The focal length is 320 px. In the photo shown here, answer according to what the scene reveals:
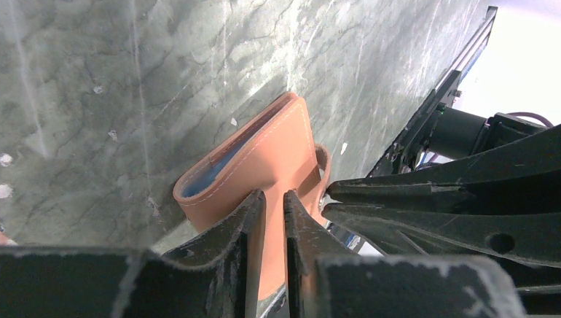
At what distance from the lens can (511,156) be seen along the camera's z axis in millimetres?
136

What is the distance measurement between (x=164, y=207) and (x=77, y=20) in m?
0.073

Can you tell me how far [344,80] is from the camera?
8.06 inches

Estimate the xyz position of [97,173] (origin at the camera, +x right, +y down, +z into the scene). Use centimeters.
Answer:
(-5.9, 0.5, 10.2)

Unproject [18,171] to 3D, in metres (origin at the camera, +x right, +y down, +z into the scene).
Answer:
(-0.070, 0.003, 0.085)

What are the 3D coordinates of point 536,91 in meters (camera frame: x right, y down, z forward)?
(0.482, -0.127, 0.577)

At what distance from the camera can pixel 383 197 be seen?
165 millimetres

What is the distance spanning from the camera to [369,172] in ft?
1.067

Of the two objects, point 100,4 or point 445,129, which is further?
point 445,129

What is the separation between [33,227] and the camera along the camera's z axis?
0.303 ft

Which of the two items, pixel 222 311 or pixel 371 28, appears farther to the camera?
pixel 371 28

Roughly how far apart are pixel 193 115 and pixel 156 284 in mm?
92

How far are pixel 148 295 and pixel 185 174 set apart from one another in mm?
96

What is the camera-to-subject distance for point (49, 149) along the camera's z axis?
8.8 cm

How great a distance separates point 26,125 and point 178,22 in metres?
0.053

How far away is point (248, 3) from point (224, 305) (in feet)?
0.353

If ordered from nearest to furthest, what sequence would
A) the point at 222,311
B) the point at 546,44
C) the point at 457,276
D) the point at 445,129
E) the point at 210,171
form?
1. the point at 457,276
2. the point at 222,311
3. the point at 210,171
4. the point at 445,129
5. the point at 546,44

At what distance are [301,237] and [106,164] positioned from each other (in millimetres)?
67

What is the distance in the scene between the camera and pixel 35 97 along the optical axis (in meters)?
0.081

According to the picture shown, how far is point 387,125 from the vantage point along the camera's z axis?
30.8cm

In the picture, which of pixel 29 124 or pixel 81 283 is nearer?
pixel 81 283

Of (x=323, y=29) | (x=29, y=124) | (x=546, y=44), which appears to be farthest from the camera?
(x=546, y=44)

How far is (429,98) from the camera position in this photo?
1.306ft
